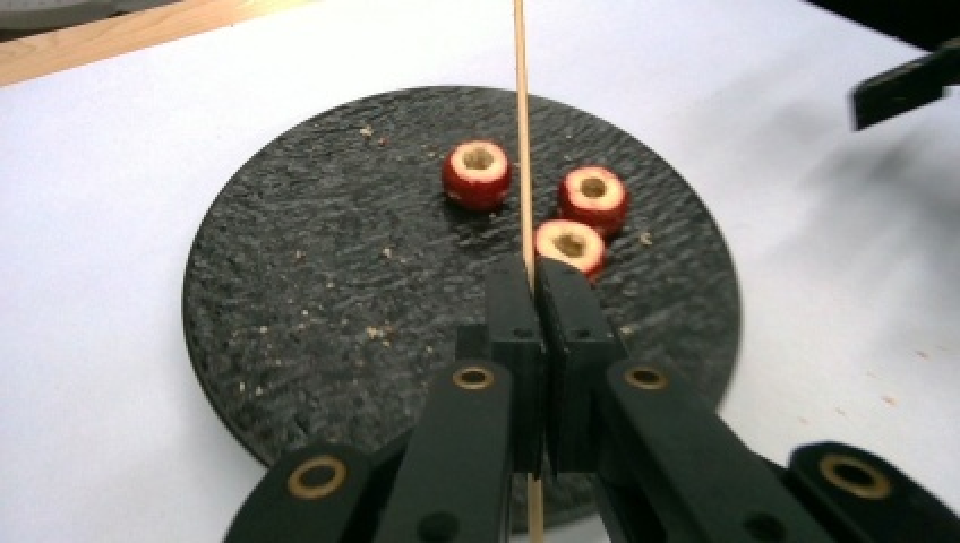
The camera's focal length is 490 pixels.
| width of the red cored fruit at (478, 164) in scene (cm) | 2.9 |
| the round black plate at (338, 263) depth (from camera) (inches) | 7.7 |
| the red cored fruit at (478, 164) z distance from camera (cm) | 22.0 |
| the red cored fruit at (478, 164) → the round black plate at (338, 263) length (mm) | 76 |
